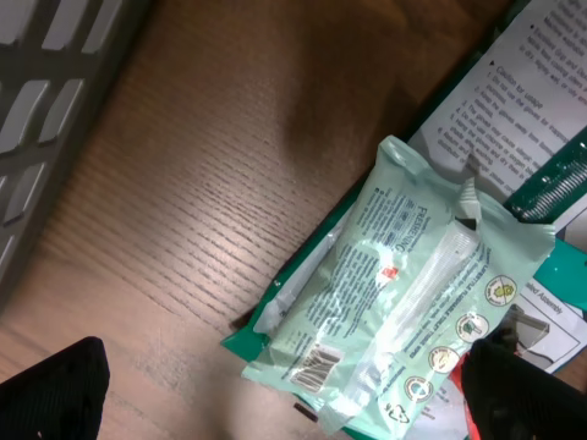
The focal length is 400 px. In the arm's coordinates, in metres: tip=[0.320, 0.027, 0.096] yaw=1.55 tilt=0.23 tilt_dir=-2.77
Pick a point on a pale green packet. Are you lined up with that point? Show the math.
Pale green packet: at (418, 279)
Where the gripper would land: (299, 235)
Error right in the picture ≈ 0.051 m
Error up in the picture ≈ -0.006 m
Picture right, in the arm's axes = (cos(yaw), sin(yaw)) = (cos(1.55), sin(1.55)) = (0.021, 1.000)
Picture up, in the arm's axes = (-sin(yaw), cos(yaw)) = (-1.000, 0.021)
Move = error right × picture right + error up × picture up = 0.051 × (0.021, 1.000) + (-0.006) × (-1.000, 0.021) = (0.007, 0.051) m
New position = tip + move = (0.320, 0.027) + (0.007, 0.051) = (0.327, 0.078) m
Distance to move = √(0.007² + 0.051²) = 0.051 m
Lined up (within 0.02 m)? 0.051 ≥ 0.02, so no
